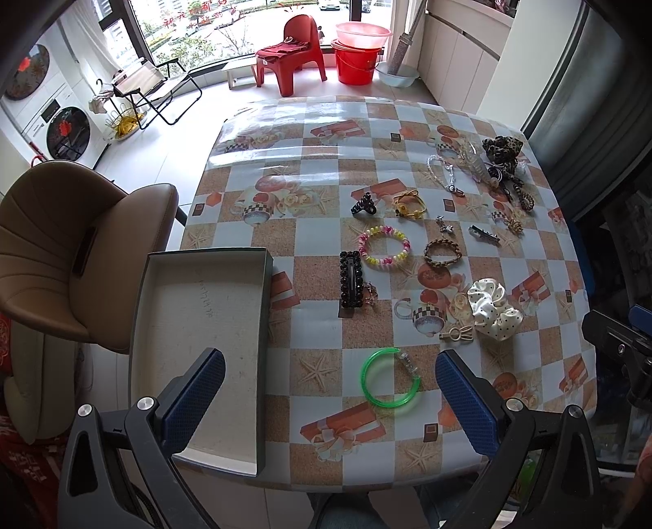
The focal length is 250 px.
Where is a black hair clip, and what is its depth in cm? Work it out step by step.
Position in the image: (351, 279)
Edge pixels: (350, 251), (353, 307)
Apparent span = √((353 - 350)² + (307 - 251)²) = 56 px
True span ≈ 7.7 cm
Distance from the camera = focal length × true span / apparent span = 250 × 7.7 / 56 = 34.4 cm
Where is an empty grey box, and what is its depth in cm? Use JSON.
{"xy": [261, 366], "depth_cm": 27.1}
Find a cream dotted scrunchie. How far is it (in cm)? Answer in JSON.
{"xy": [493, 310], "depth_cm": 27.1}
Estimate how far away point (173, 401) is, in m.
0.071
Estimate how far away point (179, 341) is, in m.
0.301
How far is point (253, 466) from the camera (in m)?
0.240
